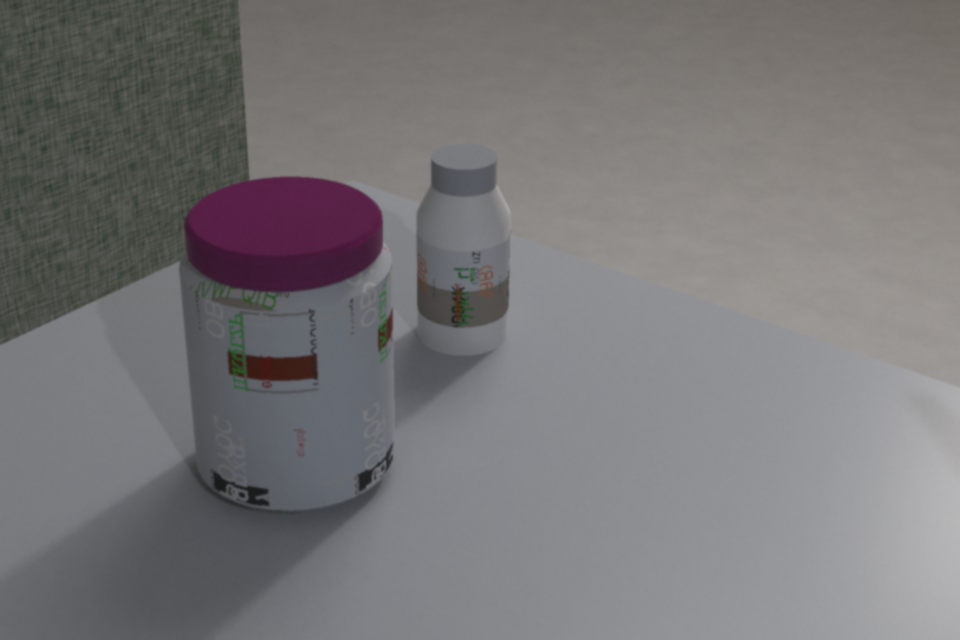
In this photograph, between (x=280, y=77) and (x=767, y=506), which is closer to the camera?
(x=767, y=506)

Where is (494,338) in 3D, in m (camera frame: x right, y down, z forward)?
(0.007, 0.009, 0.726)

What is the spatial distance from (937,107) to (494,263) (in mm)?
2641

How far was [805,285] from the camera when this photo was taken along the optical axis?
8.048ft

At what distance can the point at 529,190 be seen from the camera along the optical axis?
2761 millimetres

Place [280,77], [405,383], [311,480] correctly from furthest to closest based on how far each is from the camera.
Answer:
[280,77] → [405,383] → [311,480]

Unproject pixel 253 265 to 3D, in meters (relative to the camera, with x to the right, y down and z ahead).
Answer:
(-0.081, -0.020, 0.557)

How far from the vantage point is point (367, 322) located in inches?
22.95

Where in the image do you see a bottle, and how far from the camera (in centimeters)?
[463,254], 69.8 centimeters

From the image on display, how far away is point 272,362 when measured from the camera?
57.2 cm

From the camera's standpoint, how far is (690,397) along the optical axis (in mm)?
694

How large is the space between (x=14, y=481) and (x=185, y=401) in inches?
3.39

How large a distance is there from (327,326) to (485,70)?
9.146 ft

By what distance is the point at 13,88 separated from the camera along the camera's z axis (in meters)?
0.808

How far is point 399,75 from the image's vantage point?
3272 millimetres

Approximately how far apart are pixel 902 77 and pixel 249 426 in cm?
294.0

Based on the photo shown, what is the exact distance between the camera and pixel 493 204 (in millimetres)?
698

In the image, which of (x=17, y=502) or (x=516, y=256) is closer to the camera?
(x=17, y=502)
